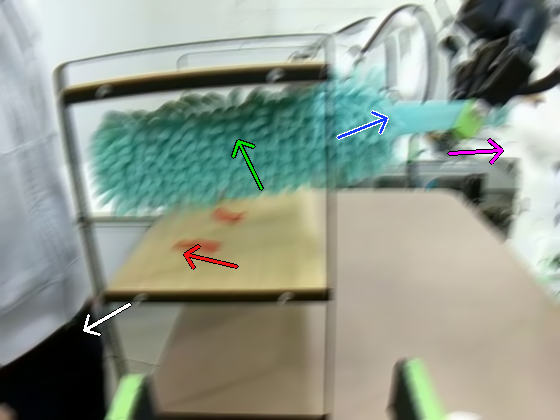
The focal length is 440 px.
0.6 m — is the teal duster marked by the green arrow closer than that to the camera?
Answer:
Yes
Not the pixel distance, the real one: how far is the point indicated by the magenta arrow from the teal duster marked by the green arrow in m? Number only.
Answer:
2.079
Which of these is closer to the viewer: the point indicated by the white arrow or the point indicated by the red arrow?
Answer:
point indicated by the red arrow
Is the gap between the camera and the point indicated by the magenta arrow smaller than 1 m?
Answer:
No
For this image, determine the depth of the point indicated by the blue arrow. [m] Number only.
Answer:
0.382
